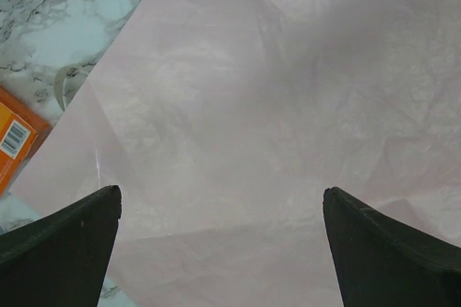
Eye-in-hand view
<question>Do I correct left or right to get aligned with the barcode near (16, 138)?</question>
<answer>left</answer>
